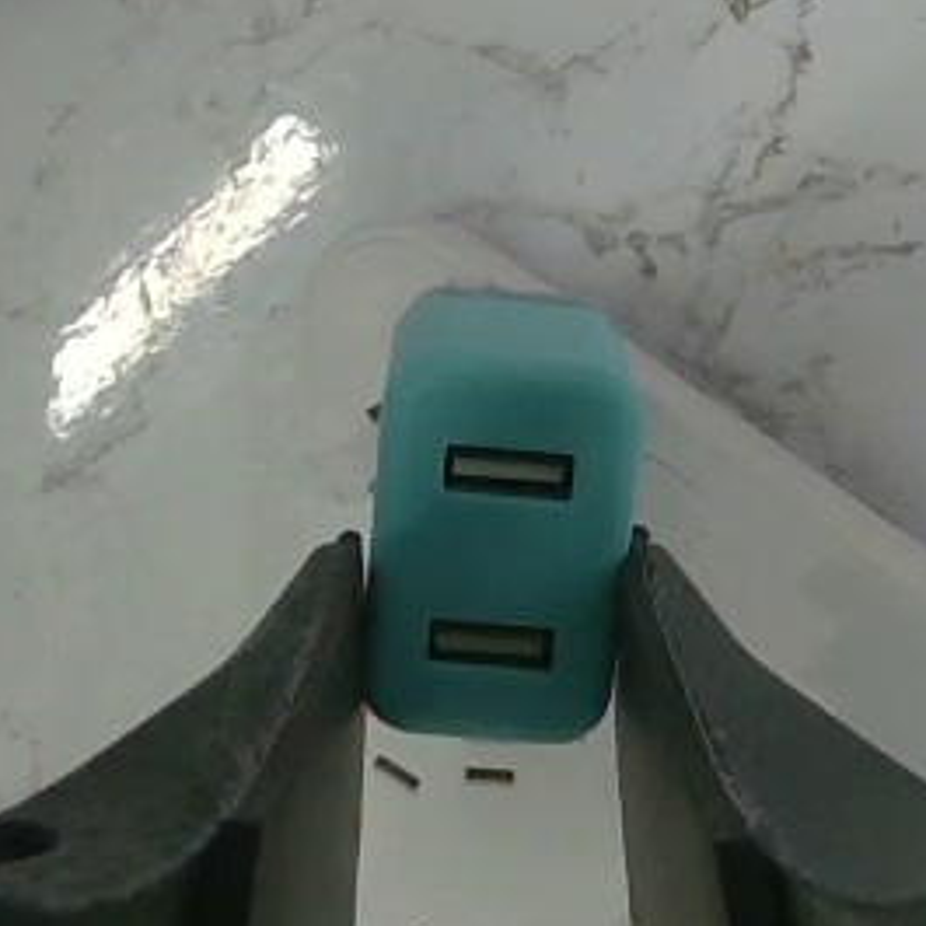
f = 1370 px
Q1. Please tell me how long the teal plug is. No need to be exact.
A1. 5 centimetres

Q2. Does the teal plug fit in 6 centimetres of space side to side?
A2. Yep

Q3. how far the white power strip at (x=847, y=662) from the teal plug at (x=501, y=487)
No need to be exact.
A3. 9 centimetres

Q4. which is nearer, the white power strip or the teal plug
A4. The teal plug

